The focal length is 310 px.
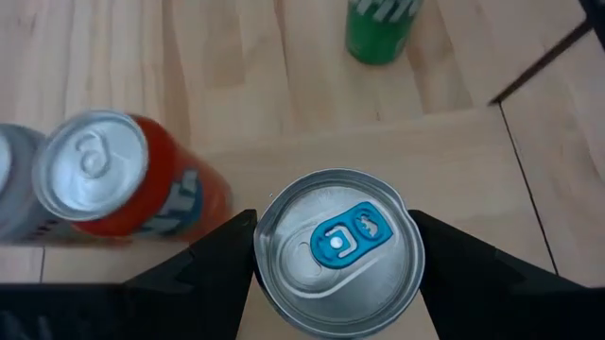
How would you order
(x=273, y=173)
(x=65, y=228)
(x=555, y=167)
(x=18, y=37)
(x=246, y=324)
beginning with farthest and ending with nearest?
(x=18, y=37) > (x=555, y=167) > (x=273, y=173) > (x=246, y=324) > (x=65, y=228)

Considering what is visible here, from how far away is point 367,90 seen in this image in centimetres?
32.4

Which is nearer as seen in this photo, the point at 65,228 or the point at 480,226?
the point at 65,228

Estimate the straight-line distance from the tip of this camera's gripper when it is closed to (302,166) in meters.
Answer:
0.156

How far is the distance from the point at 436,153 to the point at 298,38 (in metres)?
0.202

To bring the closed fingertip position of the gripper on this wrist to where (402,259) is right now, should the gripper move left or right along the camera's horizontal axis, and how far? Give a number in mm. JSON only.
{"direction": "right", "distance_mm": 18}

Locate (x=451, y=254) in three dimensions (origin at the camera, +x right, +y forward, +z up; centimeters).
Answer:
(3.7, 7.7, -2.1)

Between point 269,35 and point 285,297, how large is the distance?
1.084 ft

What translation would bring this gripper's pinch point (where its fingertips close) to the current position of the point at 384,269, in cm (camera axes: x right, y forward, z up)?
(1.2, -2.3, -0.8)

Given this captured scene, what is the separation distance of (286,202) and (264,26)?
12.40 inches

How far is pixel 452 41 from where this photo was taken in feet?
1.098

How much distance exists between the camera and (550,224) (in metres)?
0.275

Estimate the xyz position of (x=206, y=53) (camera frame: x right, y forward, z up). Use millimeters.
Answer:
(-113, 350, 137)

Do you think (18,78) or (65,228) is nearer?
(65,228)

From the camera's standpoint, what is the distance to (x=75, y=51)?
363mm

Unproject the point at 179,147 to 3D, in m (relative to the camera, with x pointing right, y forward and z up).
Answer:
(-0.069, 0.168, 0.014)

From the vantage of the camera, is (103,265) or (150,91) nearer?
(103,265)

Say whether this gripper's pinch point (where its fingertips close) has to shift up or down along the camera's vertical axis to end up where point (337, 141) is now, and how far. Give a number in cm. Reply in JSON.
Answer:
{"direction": "up", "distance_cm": 4.7}

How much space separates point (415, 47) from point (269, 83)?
16.5 cm

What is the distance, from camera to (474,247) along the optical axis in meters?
0.075

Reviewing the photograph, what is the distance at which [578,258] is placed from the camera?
26.5cm

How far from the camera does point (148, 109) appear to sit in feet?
1.099

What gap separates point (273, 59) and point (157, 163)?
23.4 cm

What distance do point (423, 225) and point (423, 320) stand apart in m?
0.166

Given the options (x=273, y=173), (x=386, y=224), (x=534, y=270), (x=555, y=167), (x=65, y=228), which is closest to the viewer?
(x=534, y=270)

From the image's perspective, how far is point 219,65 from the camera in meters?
0.344

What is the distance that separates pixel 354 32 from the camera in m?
0.296
